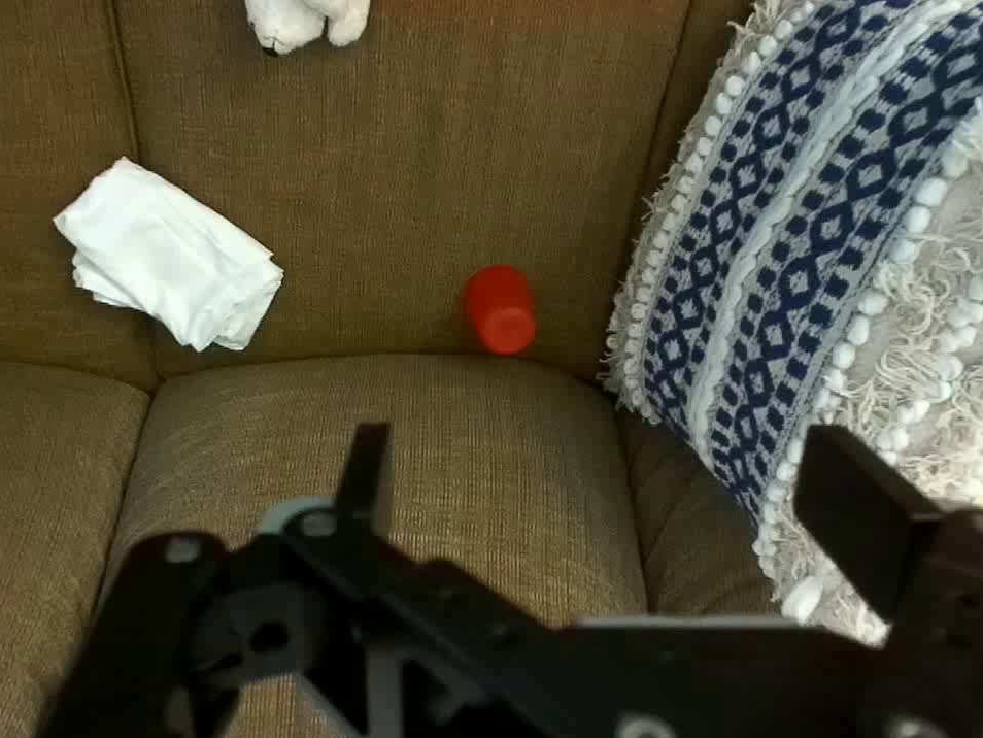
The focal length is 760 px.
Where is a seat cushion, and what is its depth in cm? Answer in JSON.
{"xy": [510, 472], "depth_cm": 74.3}
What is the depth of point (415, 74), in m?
0.721
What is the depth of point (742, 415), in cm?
61.8
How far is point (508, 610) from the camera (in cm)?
8.8
